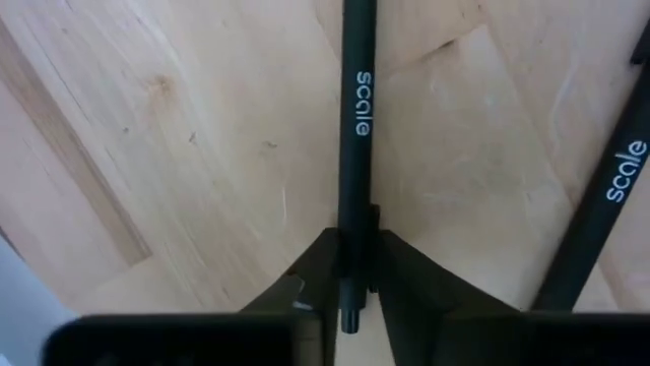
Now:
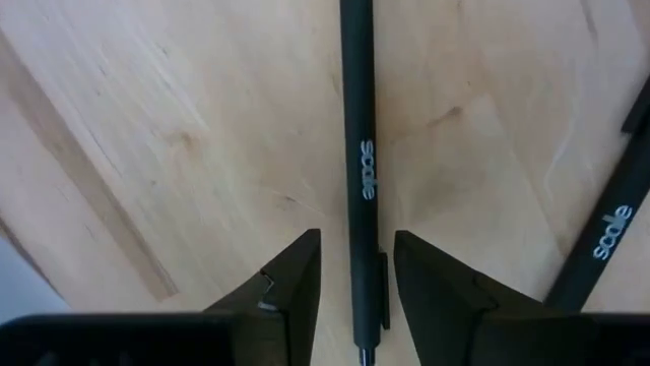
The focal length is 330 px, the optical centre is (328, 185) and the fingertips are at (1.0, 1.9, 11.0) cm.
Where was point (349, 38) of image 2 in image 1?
out of view
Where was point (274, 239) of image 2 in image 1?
[256, 191]
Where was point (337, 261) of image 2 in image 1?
[324, 211]
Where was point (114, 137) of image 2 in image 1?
[78, 75]
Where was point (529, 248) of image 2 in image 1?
[534, 199]
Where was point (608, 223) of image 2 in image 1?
[622, 159]
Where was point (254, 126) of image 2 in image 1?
[233, 61]
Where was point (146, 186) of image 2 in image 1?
[117, 133]
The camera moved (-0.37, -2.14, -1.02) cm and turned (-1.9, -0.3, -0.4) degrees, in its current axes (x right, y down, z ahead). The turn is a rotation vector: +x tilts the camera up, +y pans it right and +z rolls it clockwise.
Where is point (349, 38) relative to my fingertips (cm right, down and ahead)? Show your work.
Same point in image 1: out of view, so can't triangulate
Depth ≈ 10.2 cm
Right of the camera = (x - centre x) * depth / focal length = (349 - 328) * 10.2 / 330 = 0.6 cm
Down from the camera = (y - centre y) * depth / focal length = (38 - 185) * 10.2 / 330 = -4.5 cm
Offset = (right, down, depth) - fingertips = (0.6, -4.5, 10.2) - (1.0, 1.9, 11.0) = (-0.4, -6.4, -0.8) cm
Between the fingers? no
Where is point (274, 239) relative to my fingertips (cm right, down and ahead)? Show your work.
Same point in image 1: (256, 191)
Lens distortion: small
Corrected for the turn = (256, 191) rotated by (1.9, 0.3, 0.4) degrees = (258, 180)
Shift in y = 180 - 239 = -59 px
Pixels from centre = 180 - 185 = -5 px
Depth = (focal length * move down - pixels from centre * move ahead) / shift = (330 * (-2.14) - (-5) * (-1.02)) / (-59) = (-706.2 - 5.1) / (-59) = -711.3 / (-59) = 12.1 cm
Right of the camera = (x - centre x) * depth / focal length = (274 - 328) * 12.1 / 330 = -2.0 cm
Down from the camera = (y - centre y) * depth / focal length = (239 - 185) * 12.1 / 330 = 2.0 cm
Offset = (right, down, depth) - fingertips = (-2.0, 2.0, 12.1) - (1.0, 1.9, 11.0) = (-3.0, 0.1, 1.1) cm
Between the fingers? maybe
